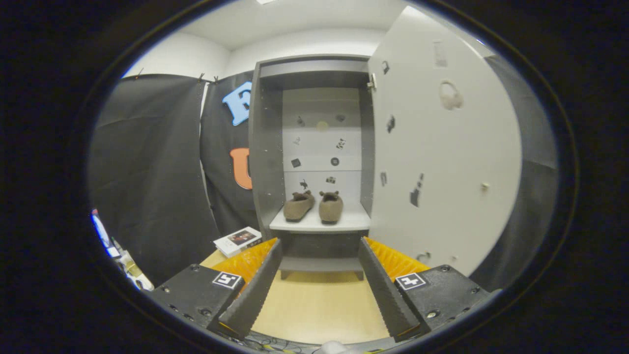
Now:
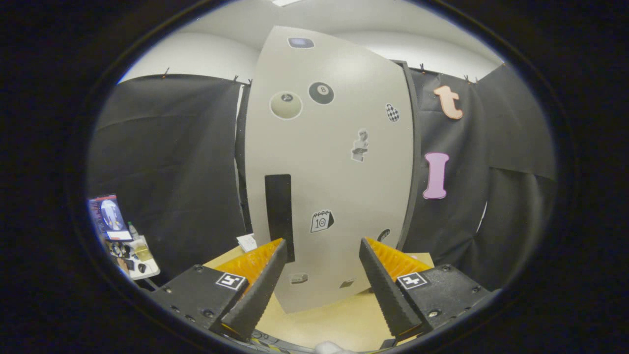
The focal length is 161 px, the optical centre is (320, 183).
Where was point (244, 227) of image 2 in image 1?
[217, 230]
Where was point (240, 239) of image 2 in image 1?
[216, 242]
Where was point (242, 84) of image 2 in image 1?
[207, 82]
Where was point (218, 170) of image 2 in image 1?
[185, 172]
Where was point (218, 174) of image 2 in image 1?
[185, 177]
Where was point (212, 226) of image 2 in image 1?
[185, 233]
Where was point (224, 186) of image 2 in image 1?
[192, 189]
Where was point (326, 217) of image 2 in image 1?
moved
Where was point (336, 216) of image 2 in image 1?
moved
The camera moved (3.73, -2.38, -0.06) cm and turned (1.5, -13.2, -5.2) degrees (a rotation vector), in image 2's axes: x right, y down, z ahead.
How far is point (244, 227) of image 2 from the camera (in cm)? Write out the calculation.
Match in image 1: (217, 230)
Lens distortion: too large to triangulate
Depth by eye ≈ 119.0 cm
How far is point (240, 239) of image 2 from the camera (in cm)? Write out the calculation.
Match in image 1: (216, 242)
Lens distortion: too large to triangulate
Depth by eye ≈ 75.3 cm
